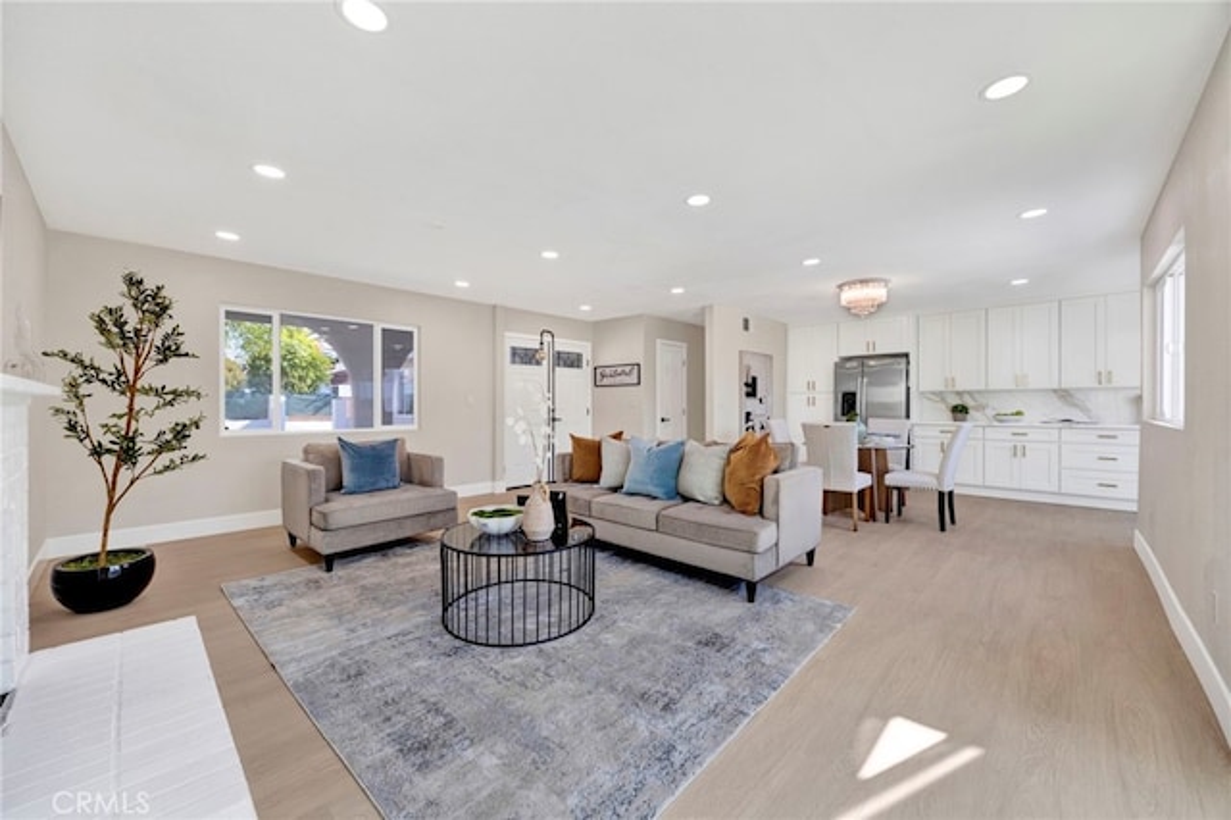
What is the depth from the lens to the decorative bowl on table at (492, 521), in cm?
272.9
